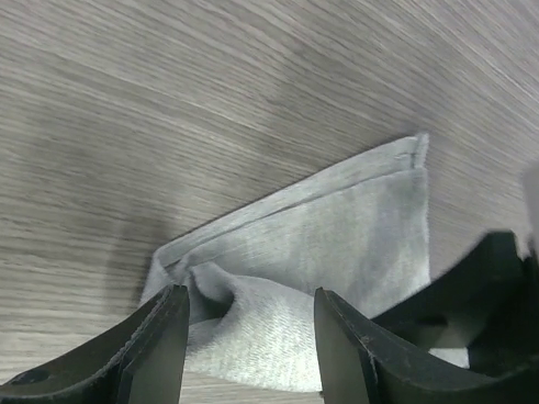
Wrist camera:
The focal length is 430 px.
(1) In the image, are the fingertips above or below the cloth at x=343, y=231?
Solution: below
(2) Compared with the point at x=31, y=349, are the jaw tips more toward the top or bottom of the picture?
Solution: top
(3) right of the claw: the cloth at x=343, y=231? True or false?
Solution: true
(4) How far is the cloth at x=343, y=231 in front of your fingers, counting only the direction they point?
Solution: around 79 mm
